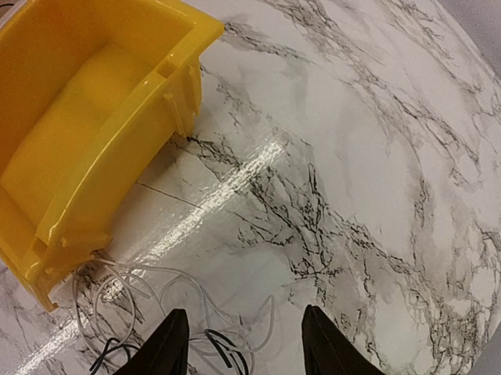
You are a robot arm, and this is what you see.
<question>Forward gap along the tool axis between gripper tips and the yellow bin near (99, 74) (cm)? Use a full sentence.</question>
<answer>The yellow bin near (99, 74) lies ahead of the gripper tips, along the gripper axis, by 13.0 cm.</answer>
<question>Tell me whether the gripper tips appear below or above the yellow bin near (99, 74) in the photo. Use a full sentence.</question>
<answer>In the photo, the gripper tips are below the yellow bin near (99, 74).</answer>
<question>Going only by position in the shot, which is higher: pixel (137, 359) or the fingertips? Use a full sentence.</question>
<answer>In the shot, the fingertips appear higher than pixel (137, 359).</answer>
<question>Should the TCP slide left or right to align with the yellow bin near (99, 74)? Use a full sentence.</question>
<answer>Relative to the gripper, the yellow bin near (99, 74) is on the left.</answer>
